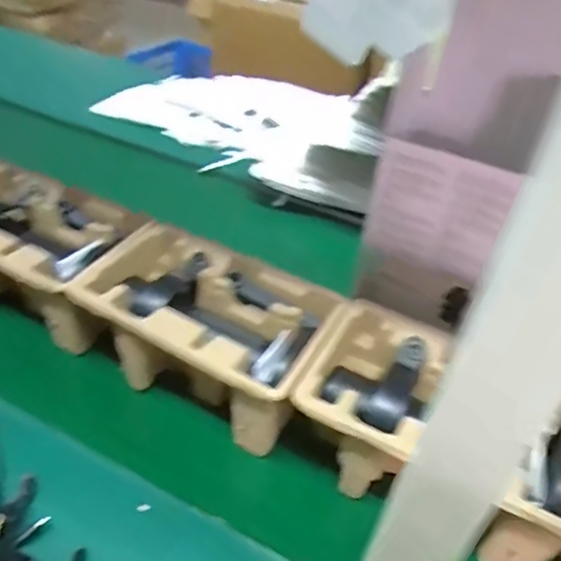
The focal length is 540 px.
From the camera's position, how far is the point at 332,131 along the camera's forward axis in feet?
3.345

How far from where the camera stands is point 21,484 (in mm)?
450

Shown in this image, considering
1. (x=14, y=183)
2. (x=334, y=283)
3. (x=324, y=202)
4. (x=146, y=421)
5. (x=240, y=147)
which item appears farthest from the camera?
(x=334, y=283)

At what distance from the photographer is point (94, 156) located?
44.33 inches

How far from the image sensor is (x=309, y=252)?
1086mm

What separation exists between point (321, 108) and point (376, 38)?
16.1cm

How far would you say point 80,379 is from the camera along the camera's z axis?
0.774m

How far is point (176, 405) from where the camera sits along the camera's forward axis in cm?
55.2

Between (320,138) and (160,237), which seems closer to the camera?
(160,237)

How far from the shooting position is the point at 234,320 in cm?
55.4

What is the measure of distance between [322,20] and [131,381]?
30.57 inches

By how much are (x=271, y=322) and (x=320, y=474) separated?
212 mm

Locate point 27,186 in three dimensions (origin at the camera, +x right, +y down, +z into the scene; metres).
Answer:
(-0.295, -0.109, 0.630)

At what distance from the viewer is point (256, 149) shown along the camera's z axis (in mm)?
1012

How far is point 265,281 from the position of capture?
56.1 cm

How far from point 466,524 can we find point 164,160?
87.8cm

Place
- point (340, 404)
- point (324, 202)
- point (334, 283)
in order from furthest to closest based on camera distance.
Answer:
point (334, 283)
point (324, 202)
point (340, 404)

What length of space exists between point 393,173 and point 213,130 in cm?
52.9

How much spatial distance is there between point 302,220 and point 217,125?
0.234 metres

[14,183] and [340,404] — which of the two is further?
[14,183]

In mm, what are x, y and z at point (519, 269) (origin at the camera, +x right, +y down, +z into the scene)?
(76, -4, 171)

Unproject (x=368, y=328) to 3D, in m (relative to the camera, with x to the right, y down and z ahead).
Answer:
(0.083, 0.045, 0.513)

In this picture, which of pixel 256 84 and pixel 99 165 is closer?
pixel 256 84
